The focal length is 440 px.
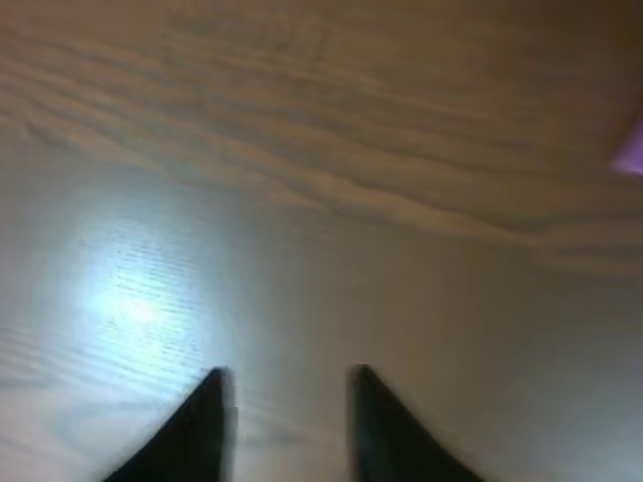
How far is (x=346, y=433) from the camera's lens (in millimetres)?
339

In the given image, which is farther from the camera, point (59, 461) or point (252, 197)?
point (59, 461)

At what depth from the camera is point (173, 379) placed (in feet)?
1.06

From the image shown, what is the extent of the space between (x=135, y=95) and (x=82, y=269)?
0.13m

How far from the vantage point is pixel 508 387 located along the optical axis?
33.2 cm

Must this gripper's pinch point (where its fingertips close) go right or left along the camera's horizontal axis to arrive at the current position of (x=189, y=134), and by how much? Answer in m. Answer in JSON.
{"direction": "left", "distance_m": 0.078}

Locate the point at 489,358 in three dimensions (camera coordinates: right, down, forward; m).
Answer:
(0.121, 0.085, 0.325)

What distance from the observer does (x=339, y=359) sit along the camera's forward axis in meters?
0.32

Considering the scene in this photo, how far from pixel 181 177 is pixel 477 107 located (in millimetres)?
196

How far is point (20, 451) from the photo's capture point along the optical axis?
337 mm

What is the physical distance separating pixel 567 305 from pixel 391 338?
0.404 feet

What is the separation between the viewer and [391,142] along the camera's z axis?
28.4 cm

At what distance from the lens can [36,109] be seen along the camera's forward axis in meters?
0.27

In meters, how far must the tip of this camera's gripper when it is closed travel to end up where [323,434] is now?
0.27

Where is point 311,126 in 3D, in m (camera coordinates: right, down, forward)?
(-0.007, -0.074, 0.280)

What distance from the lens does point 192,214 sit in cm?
29.2

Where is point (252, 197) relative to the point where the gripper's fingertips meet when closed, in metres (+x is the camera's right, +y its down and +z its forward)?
(-0.039, -0.064, 0.196)

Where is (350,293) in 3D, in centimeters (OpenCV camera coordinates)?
(2.0, 3.7, 31.0)

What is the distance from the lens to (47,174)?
281mm

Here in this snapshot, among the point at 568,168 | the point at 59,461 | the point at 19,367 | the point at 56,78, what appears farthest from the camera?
the point at 59,461

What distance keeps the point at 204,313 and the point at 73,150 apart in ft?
0.47

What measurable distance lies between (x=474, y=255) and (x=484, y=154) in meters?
0.07

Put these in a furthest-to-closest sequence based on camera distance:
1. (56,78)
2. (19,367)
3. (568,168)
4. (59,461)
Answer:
(59,461)
(19,367)
(568,168)
(56,78)

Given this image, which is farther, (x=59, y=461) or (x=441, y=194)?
(x=59, y=461)

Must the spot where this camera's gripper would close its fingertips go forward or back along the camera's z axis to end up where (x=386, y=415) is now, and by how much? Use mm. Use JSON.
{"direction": "back", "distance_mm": 22}

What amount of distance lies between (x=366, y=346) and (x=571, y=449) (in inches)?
7.10

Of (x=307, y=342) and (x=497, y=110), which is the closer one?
(x=497, y=110)
